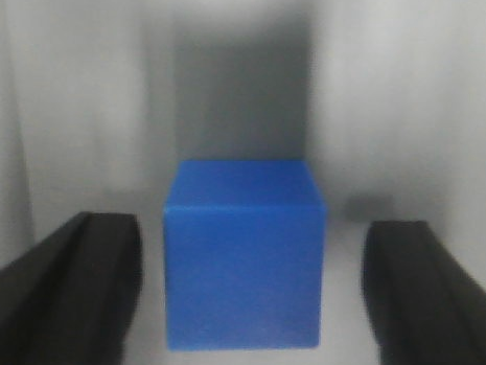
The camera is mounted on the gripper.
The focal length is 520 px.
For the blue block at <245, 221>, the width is 3 cm.
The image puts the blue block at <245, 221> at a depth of 11 cm.
